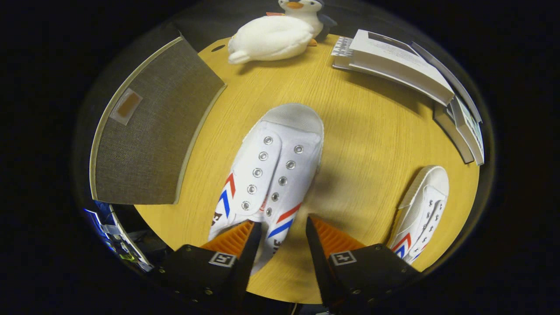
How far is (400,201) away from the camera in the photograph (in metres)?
0.146

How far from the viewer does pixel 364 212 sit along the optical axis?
15.5 cm

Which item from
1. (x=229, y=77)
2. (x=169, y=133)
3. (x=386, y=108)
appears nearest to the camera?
(x=169, y=133)

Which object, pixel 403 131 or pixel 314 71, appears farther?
pixel 314 71

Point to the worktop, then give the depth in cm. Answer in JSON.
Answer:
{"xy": [358, 144], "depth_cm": 17.3}

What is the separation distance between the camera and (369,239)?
5.74 inches

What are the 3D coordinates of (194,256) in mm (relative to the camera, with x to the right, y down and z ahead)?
(-56, 66, 56)

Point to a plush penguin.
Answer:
(275, 35)

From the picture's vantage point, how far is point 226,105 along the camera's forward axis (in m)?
0.222

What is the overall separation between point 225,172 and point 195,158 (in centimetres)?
7.2

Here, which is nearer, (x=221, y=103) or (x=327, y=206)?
(x=327, y=206)

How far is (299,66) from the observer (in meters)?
0.215

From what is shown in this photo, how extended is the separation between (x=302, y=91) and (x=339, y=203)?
0.198 metres

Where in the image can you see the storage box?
(153, 131)

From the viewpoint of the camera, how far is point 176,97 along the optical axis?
0.441 feet

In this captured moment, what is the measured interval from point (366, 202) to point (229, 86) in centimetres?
32.6

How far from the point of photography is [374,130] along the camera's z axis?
17.1 centimetres

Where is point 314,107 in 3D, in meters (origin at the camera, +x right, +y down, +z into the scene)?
(0.044, -0.094, 0.193)

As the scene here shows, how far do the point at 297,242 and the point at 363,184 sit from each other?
0.402 feet

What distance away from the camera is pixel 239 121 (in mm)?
210
